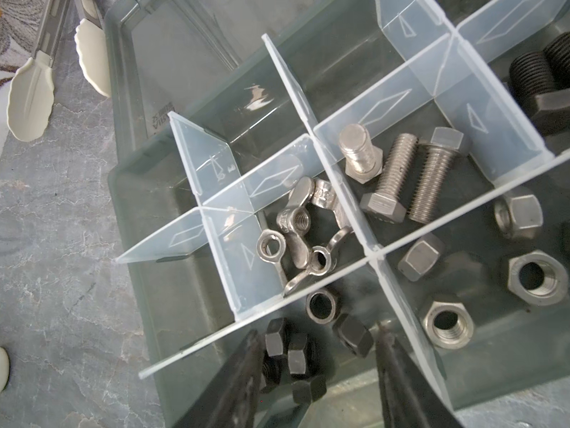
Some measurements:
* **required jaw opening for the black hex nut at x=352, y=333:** 1.6 centimeters.
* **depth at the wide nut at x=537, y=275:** 12.5 centimeters.
